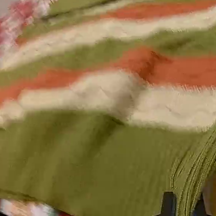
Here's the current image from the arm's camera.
**Need the closer of the spot at pixel [122, 205] and the spot at pixel [138, 84] to the camera.**
The spot at pixel [122, 205]

**is the spot at pixel [130, 207] nearer to camera compared to the spot at pixel [201, 57]**
Yes

**The spot at pixel [93, 130] vs the spot at pixel [130, 67]: is the first one farther from the camera?**
No

**How far does the spot at pixel [72, 147] lie from the point of view of this shot?**
About 17.6cm

